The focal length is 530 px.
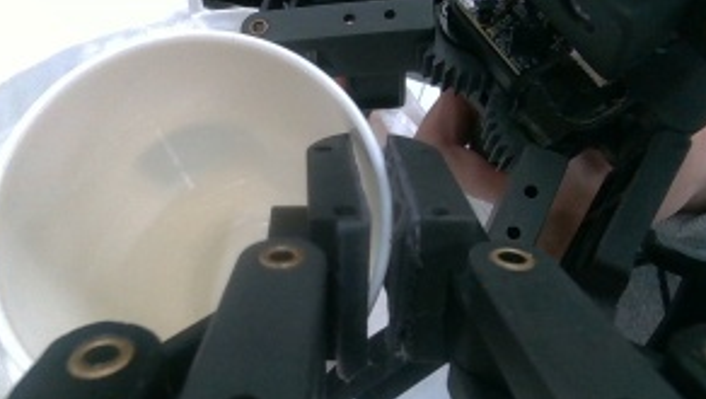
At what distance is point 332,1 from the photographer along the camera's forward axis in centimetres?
15.0

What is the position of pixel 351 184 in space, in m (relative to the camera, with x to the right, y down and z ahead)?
(0.000, -0.003, 0.096)

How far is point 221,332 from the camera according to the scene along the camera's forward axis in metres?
0.06

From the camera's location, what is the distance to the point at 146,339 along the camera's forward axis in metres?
0.06

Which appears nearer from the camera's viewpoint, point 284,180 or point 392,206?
point 392,206

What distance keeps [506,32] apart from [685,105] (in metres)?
0.04

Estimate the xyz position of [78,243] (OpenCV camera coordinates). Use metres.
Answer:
(-0.066, 0.011, 0.123)

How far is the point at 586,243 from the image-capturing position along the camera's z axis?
11.5 cm

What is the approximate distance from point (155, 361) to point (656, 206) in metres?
0.10

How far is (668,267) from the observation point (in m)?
0.35

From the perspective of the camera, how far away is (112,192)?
0.425ft

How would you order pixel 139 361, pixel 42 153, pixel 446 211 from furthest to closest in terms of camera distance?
1. pixel 42 153
2. pixel 446 211
3. pixel 139 361

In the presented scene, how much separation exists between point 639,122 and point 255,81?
0.09 metres

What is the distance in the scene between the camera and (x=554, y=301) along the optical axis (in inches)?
2.74

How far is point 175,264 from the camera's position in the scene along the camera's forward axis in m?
0.15

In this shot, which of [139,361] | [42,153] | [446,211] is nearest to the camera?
[139,361]

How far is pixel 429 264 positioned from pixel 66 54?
219 mm

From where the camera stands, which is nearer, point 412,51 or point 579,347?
point 579,347

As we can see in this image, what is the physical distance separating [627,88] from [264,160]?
3.48 inches

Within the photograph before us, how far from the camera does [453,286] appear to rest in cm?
8.5

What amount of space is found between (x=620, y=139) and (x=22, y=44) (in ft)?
1.34

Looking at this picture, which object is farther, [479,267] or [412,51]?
[412,51]

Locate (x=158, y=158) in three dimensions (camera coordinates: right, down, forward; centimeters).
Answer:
(-5.1, -1.1, 13.5)
